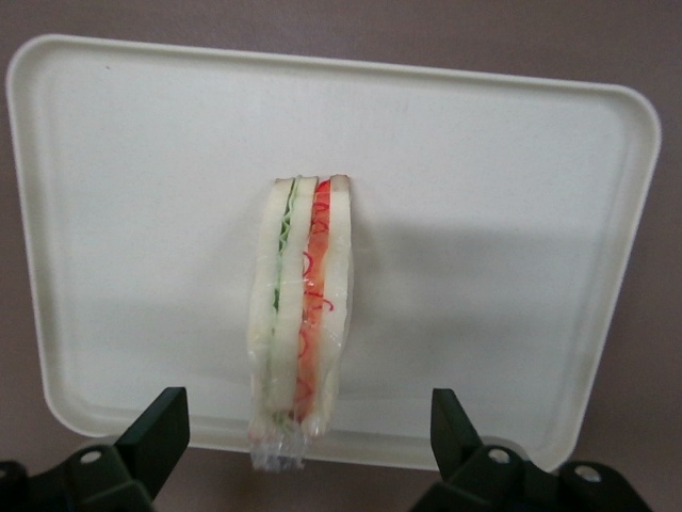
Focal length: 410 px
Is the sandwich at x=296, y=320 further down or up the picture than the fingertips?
up
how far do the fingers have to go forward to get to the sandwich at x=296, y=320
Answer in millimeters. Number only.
32
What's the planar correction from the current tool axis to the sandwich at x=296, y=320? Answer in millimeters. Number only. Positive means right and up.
[-9, 20]
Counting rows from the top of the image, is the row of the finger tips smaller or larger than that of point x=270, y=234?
larger
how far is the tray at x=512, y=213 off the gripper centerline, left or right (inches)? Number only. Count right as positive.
5
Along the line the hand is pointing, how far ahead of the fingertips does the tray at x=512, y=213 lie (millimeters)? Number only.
106
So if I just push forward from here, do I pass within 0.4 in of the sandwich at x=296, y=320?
no
